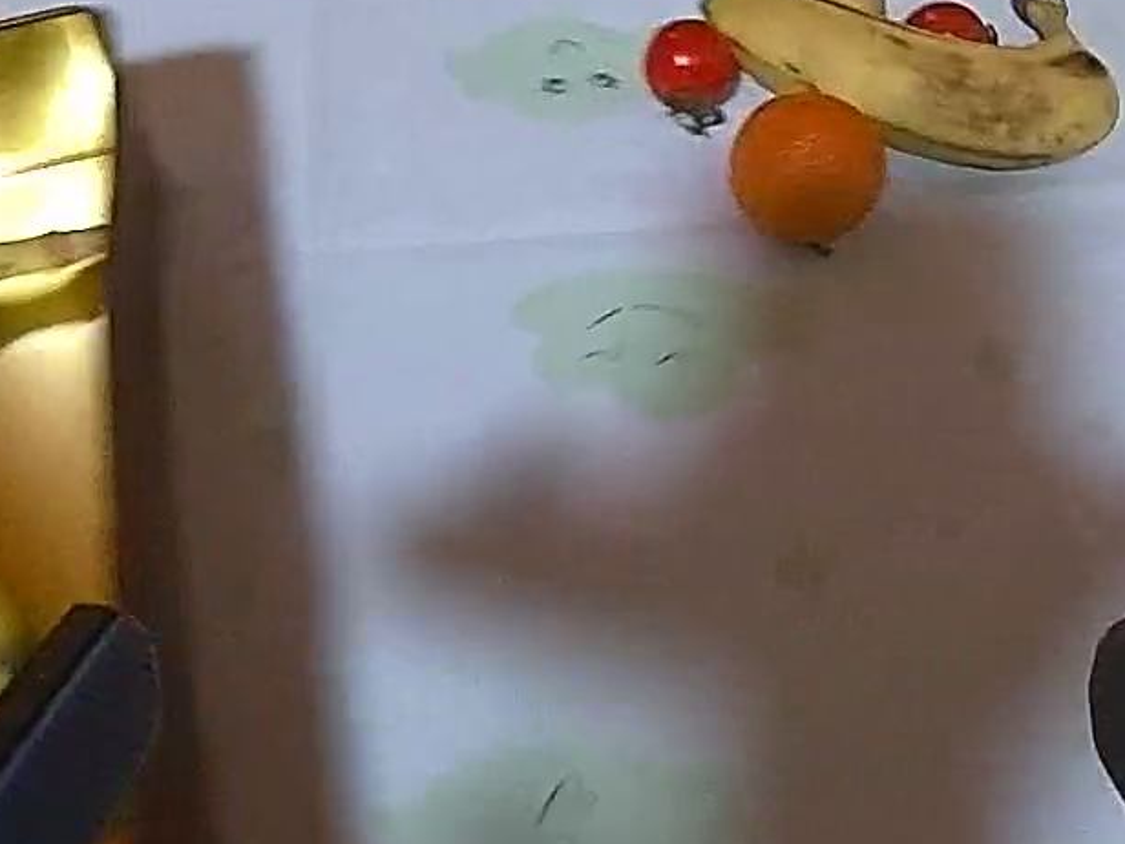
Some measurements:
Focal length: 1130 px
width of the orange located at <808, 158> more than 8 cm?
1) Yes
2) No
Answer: 2)
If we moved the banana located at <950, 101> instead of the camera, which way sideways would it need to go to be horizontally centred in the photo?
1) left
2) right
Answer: 1)
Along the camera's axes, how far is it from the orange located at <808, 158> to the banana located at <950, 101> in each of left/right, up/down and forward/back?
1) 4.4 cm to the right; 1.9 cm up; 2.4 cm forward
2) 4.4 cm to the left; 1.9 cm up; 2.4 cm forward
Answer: 1)
